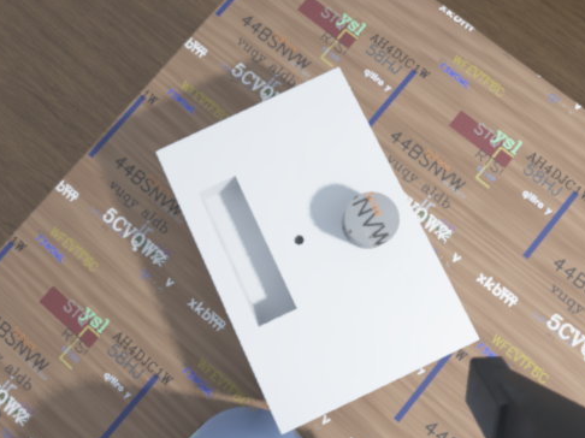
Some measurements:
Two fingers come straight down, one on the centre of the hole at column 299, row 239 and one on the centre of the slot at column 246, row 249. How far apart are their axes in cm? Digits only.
3.2
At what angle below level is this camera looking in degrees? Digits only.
82
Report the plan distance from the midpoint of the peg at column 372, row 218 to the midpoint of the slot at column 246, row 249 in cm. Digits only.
7.3
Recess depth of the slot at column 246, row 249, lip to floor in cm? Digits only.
2.4
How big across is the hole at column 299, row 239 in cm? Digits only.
0.6
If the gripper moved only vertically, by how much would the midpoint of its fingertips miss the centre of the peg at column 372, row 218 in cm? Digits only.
8.1
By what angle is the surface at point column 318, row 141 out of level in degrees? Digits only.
0
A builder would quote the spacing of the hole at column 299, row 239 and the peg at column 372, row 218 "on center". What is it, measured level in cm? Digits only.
4.1
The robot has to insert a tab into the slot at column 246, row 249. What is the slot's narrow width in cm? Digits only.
2.5
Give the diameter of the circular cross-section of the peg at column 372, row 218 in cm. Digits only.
3.0
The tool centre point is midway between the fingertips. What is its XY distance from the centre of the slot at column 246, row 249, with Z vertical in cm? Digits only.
4.8
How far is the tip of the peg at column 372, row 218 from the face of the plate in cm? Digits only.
2.4
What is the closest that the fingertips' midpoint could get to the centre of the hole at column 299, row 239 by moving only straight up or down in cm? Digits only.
5.3
